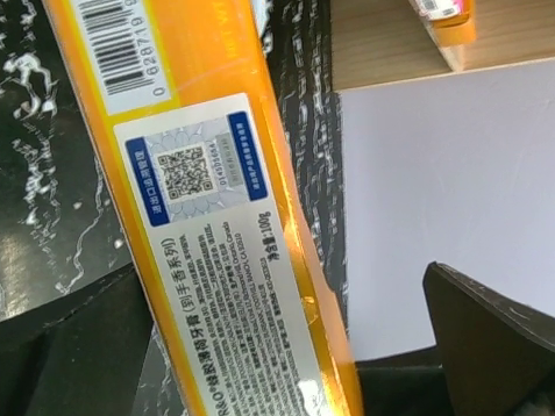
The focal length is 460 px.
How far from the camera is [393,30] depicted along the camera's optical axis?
730 millimetres

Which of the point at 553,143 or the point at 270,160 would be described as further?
the point at 553,143

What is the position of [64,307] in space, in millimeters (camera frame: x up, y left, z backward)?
(-22, 46, -100)

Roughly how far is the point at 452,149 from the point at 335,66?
24.7 centimetres

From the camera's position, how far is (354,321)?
85.7cm

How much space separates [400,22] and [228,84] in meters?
0.707

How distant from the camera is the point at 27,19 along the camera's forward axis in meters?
0.319

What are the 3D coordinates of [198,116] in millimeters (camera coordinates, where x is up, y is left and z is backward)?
(21, 18, -106)

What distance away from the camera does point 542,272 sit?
0.710 meters

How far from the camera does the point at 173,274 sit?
11.4 centimetres

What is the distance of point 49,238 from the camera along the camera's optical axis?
32.9 centimetres

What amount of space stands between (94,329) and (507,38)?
0.722 meters

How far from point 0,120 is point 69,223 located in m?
0.084

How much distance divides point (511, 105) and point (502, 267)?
0.269 meters

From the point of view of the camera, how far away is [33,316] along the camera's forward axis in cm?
9.5

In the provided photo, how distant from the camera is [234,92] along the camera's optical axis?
10.4 centimetres

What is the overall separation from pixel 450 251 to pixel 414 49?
346 mm

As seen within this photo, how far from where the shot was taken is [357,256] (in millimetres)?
854

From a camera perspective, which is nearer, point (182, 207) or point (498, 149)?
point (182, 207)

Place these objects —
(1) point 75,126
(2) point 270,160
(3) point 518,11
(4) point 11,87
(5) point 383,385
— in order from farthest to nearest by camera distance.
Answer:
(3) point 518,11, (1) point 75,126, (4) point 11,87, (5) point 383,385, (2) point 270,160

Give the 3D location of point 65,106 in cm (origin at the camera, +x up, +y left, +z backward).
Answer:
(7.5, 15.6, -34.3)

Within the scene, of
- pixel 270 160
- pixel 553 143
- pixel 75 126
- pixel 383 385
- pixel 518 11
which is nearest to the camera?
pixel 270 160

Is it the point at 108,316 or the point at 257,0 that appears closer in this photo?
the point at 108,316
